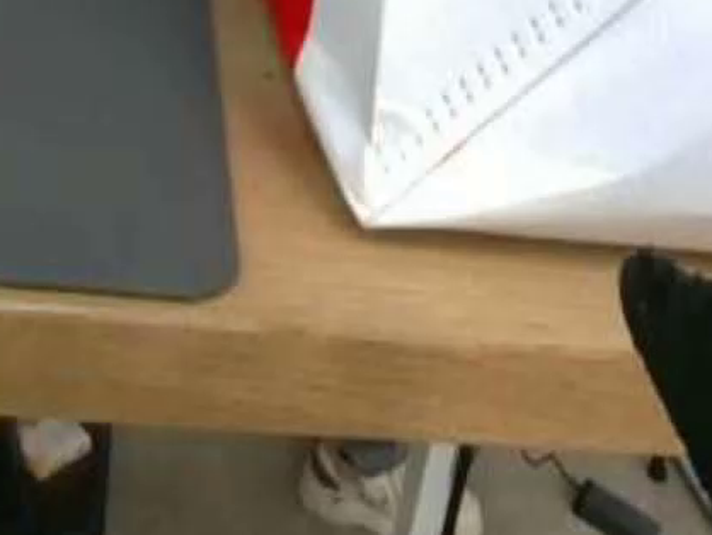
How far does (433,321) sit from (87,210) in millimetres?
92

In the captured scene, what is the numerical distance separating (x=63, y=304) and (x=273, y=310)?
4.8cm

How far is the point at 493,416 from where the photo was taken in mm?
198

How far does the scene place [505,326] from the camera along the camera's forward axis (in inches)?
7.80

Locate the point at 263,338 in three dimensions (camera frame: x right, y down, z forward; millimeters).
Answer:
(-22, 12, 184)

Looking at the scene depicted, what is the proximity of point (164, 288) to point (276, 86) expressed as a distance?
130 mm

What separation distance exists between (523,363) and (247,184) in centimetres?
8.8

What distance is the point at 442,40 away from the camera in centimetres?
21.0

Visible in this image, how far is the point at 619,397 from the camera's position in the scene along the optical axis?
200 millimetres

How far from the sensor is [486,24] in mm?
210

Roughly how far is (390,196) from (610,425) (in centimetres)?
6.7

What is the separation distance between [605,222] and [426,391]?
65 millimetres

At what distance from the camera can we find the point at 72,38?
1.024 feet

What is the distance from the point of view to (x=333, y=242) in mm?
218

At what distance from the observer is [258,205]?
22.9cm

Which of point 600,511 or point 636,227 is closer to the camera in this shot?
point 636,227

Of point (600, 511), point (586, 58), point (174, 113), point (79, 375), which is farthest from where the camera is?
point (600, 511)

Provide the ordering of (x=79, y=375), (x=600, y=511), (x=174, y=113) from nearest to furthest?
(x=79, y=375)
(x=174, y=113)
(x=600, y=511)

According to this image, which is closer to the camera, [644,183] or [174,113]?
[644,183]

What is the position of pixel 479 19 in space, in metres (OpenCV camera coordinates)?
(0.029, -0.046, 0.210)

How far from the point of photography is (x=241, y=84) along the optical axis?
0.302m

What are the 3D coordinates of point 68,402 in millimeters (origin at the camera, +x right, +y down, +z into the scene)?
(-67, 24, 183)

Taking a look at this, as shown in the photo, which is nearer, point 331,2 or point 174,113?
point 331,2
